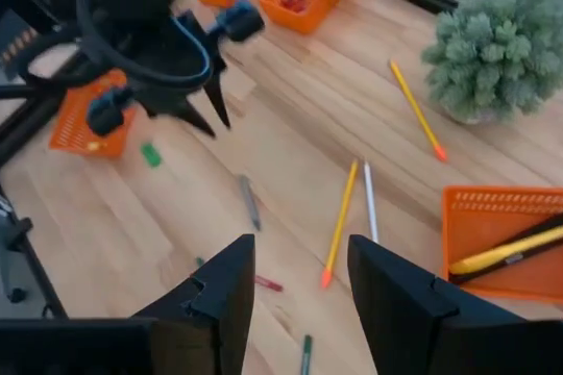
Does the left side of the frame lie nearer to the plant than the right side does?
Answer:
no
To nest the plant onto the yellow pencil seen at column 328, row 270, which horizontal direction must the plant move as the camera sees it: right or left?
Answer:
left
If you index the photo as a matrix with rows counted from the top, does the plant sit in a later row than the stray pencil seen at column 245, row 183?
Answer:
no
